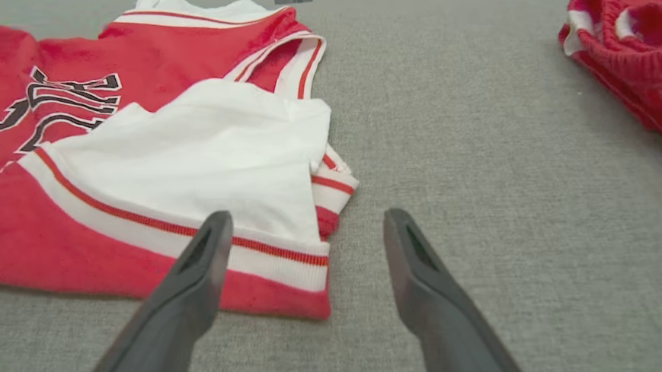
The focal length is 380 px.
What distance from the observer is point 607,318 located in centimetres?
13.4

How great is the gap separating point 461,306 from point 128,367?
0.062 meters

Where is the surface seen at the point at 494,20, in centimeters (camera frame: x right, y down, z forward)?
(12.3, -12.6, 29.5)

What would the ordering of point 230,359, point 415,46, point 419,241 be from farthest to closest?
point 415,46, point 230,359, point 419,241

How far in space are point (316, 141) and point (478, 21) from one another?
194mm

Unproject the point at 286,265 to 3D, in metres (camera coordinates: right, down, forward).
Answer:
(-0.016, 0.028, 0.132)

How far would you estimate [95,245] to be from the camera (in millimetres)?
145

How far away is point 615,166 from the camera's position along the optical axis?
17.9 centimetres

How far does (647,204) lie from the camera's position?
0.164 meters

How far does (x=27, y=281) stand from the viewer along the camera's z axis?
0.469 feet

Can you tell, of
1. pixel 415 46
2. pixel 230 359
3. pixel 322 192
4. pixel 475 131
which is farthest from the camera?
pixel 415 46

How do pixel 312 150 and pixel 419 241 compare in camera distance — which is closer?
pixel 419 241

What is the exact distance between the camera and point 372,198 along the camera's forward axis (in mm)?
170

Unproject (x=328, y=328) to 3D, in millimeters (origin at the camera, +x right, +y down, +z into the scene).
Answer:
(-1, 50, 134)

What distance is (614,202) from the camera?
165 mm

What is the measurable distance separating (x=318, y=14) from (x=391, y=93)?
0.491 feet

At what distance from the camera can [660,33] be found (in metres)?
0.200

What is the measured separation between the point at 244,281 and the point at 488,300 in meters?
0.088

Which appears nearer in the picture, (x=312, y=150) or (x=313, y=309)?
(x=313, y=309)

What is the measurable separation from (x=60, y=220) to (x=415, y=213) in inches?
5.91

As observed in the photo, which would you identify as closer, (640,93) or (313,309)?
(313,309)

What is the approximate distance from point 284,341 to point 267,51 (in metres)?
0.187

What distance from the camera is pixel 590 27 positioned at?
0.230 meters
